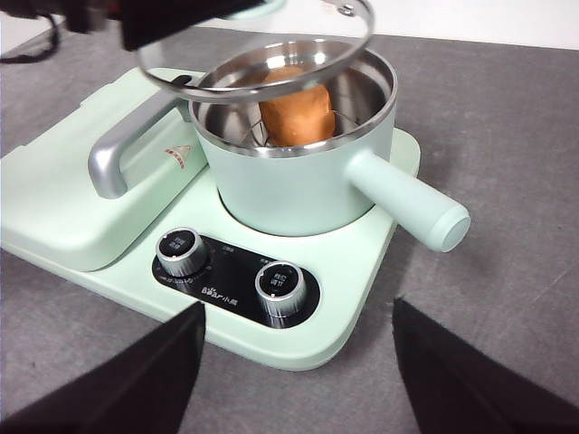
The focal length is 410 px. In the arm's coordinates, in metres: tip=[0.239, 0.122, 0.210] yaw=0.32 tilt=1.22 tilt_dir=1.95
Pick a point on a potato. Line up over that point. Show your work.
Potato: pixel (298, 117)
Spot straight below the gripper: below the image
Gap right in the image ≈ -0.007 m
Gap up in the image ≈ 0.199 m
Image right, in the arm's axes = (cos(yaw), sin(yaw)) = (cos(0.32), sin(0.32)) = (0.949, 0.315)
Image up, in the arm's axes = (-sin(yaw), cos(yaw)) = (-0.315, 0.949)
Move = gap right × image right + gap up × image up = -0.007 × (0.949, 0.315) + 0.199 × (-0.315, 0.949) = (-0.069, 0.187) m
Target = tip + move = (0.239, 0.122) + (-0.069, 0.187) = (0.170, 0.309) m
Distance to move = √((-0.069)² + 0.187²) = 0.199 m
Lined up already (within 0.02 m)? 0.199 ≥ 0.02, so no
